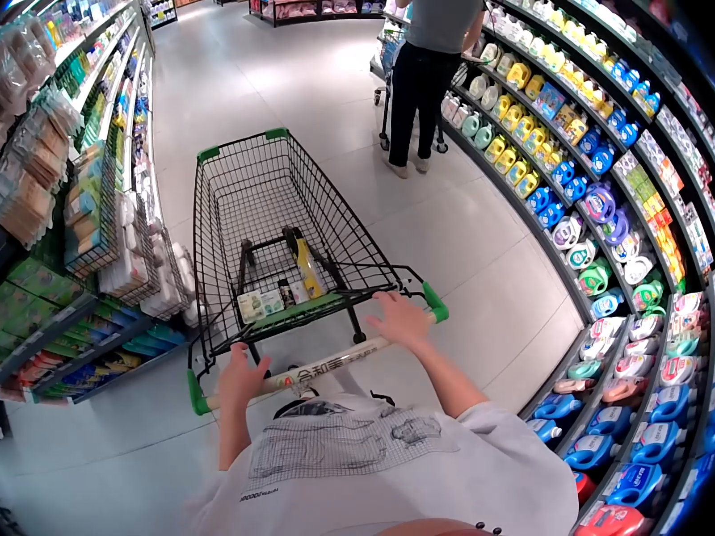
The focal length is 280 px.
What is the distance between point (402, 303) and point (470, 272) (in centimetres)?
135.5

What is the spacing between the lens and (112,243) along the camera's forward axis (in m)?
0.452

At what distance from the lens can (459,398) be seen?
1.275 ft

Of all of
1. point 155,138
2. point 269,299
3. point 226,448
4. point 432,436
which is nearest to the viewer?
point 432,436

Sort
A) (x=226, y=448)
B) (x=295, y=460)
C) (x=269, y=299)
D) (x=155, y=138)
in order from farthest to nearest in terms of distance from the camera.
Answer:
1. (x=155, y=138)
2. (x=269, y=299)
3. (x=226, y=448)
4. (x=295, y=460)

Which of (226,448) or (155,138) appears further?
(155,138)

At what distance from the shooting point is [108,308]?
0.589 metres

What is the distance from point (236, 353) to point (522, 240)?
7.103ft

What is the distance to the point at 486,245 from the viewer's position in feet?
5.920

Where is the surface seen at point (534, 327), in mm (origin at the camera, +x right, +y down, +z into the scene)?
(1239, 406, 1597)

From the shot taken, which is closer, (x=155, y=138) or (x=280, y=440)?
(x=280, y=440)

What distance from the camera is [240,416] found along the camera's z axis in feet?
1.157

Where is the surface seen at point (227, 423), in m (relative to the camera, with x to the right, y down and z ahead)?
(-0.194, 0.237, 0.336)

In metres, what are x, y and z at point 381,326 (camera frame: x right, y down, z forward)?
(0.044, 0.108, 0.500)

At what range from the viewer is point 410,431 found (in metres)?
0.256

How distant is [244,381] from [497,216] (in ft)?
6.909

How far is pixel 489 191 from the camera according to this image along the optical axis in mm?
2058

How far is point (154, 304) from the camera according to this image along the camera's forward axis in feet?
2.400

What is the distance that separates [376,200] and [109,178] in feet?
4.952

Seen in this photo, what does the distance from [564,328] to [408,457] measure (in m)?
2.156

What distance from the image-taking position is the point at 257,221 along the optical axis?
3.573 ft

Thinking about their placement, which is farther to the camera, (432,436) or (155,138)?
(155,138)

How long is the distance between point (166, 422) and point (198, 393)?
1.292 m
